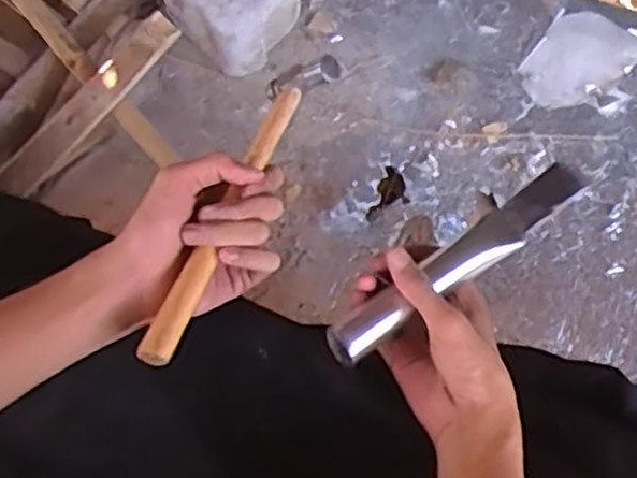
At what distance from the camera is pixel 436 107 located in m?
0.802

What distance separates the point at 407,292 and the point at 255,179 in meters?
0.137

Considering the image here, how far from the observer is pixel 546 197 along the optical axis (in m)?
0.616

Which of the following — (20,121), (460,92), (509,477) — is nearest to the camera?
(509,477)

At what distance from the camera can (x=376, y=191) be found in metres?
0.750

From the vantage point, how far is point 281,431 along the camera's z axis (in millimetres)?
534

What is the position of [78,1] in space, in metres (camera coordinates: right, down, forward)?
(-0.249, -0.249, 0.786)

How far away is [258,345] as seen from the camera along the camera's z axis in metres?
0.569

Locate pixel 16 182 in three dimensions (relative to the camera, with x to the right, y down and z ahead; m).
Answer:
(-0.271, -0.053, 0.703)

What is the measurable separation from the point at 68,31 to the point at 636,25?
63.5 cm

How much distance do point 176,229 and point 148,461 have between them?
0.151m

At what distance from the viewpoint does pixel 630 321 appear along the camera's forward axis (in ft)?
2.256

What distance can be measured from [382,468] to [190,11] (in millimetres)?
516

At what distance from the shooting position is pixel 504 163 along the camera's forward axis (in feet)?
2.549

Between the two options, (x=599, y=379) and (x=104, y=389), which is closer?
(x=104, y=389)

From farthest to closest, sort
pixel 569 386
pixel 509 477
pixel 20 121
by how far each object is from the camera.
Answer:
1. pixel 20 121
2. pixel 569 386
3. pixel 509 477

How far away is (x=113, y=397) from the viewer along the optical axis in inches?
20.87

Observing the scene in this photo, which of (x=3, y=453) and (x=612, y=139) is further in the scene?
(x=612, y=139)

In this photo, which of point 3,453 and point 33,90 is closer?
point 3,453

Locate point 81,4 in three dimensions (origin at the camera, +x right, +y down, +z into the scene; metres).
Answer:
(-0.247, -0.245, 0.787)

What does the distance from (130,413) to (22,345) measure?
0.272ft

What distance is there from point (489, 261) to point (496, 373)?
0.100 m

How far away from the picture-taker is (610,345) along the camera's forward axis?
677 millimetres
